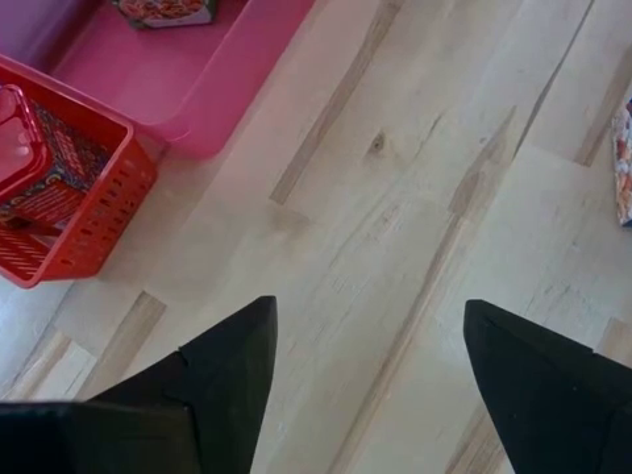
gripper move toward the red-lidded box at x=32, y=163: Left by 0.173 meters, up by 0.017 meters and forward by 0.131 meters
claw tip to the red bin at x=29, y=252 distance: 0.273 meters
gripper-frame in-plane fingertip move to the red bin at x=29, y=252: Left by 0.213 meters and down by 0.048 meters
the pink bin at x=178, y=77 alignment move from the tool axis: Left by 0.131 meters and up by 0.063 meters
